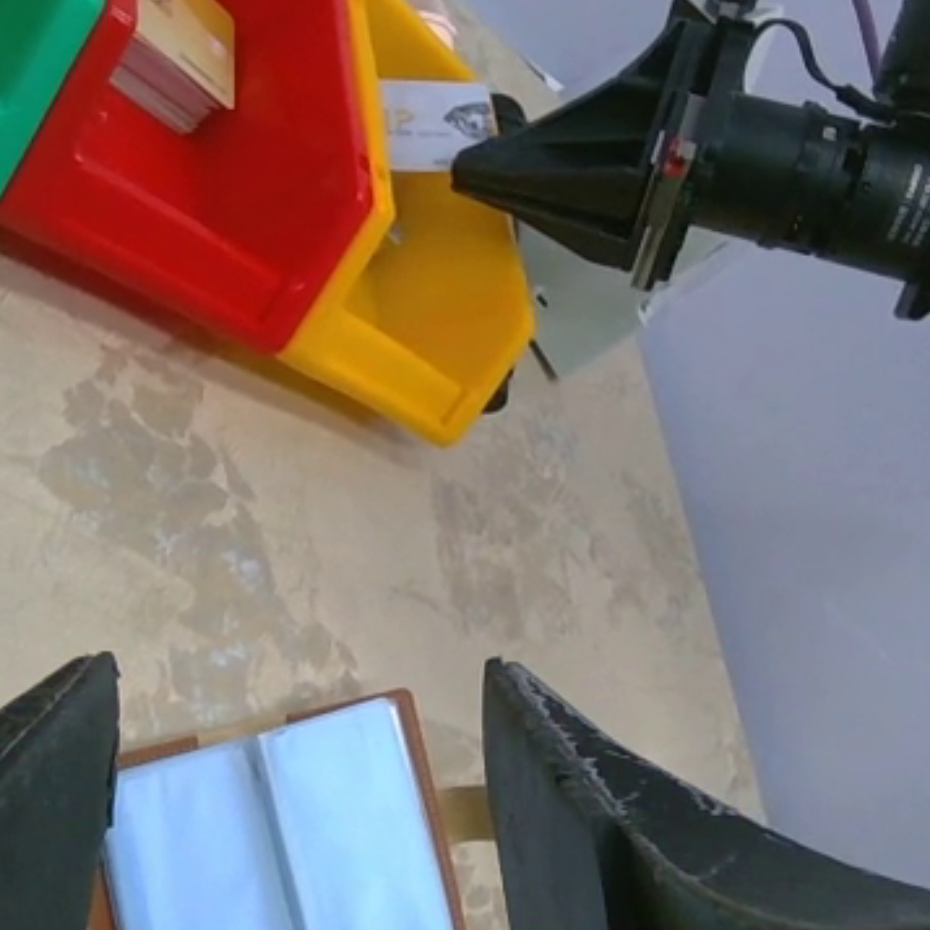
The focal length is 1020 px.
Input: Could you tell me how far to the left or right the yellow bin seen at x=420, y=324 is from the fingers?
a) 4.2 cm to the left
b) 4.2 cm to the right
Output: b
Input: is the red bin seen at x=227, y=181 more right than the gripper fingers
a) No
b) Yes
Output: a
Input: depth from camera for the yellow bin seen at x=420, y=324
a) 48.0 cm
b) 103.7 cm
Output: a
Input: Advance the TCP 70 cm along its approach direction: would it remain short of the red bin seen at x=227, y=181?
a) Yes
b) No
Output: b
